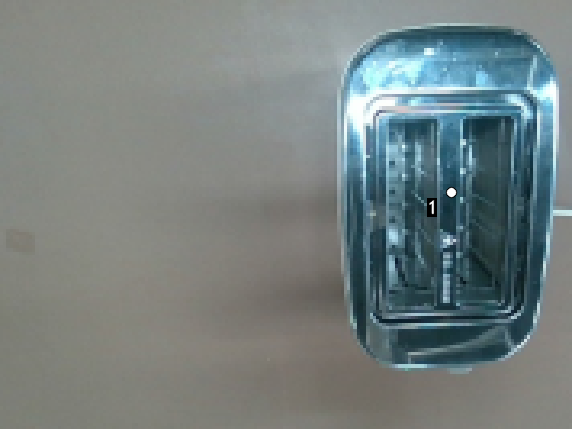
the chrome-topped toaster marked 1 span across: 15 centimeters
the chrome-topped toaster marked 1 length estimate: 25 centimeters
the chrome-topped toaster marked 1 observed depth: 34 centimeters
